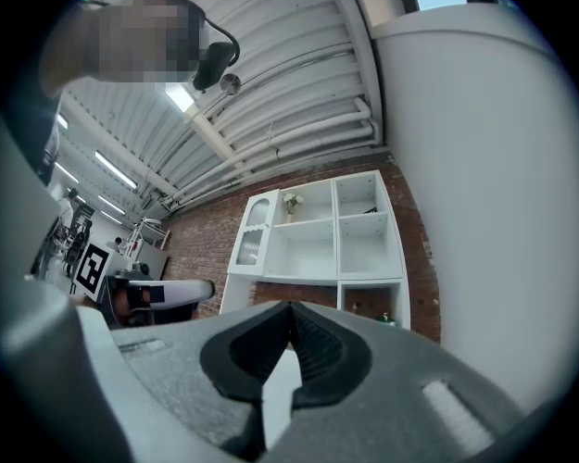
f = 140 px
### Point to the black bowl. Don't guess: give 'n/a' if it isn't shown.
n/a

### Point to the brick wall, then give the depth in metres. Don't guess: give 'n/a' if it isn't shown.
(x=196, y=237), 2.02 metres

